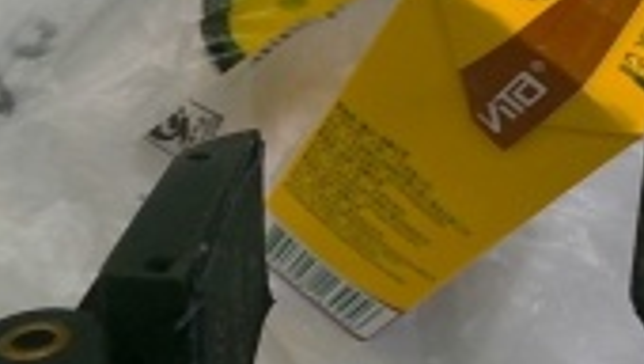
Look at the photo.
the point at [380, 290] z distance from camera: 0.182 metres
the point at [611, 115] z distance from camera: 0.117 metres
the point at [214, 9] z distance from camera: 0.183 metres
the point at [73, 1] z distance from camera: 0.197 metres
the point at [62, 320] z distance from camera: 0.073 metres
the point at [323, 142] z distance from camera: 0.157 metres
